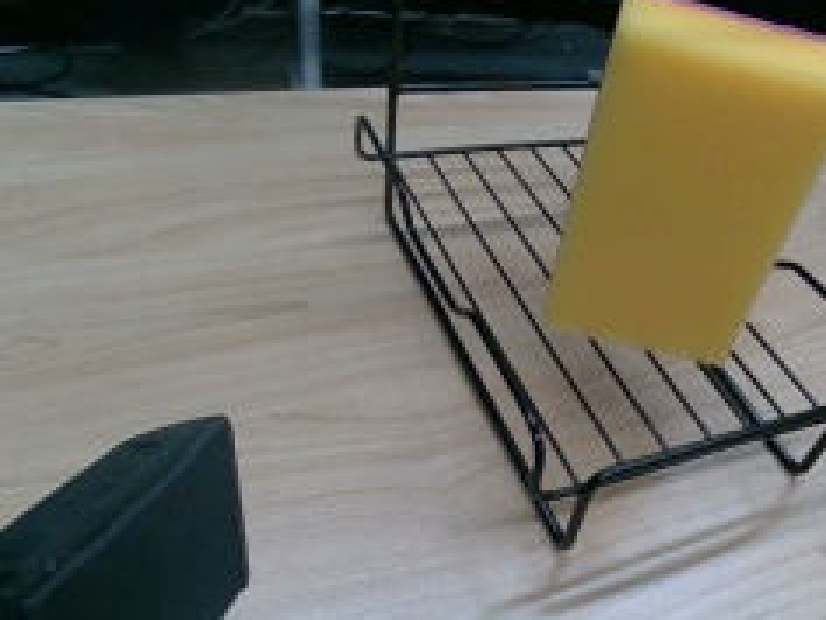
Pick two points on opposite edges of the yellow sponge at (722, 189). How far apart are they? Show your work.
Real size ≈ 6.8 cm
Edges: (586, 154), (799, 209)
Size in pixels = √((799 - 586)² + (209 - 154)²) = 220 px
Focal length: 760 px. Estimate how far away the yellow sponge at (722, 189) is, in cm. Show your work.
Depth = focal length × real size / size in pixels = 760 × 6.8 / 220 = 23.5 cm
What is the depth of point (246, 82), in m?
1.673
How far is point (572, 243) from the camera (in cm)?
25.1
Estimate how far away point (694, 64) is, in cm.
20.7
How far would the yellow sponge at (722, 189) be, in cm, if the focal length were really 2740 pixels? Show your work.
Depth = focal length × real size / size in pixels = 2740 × 6.8 / 220 = 84.7 cm
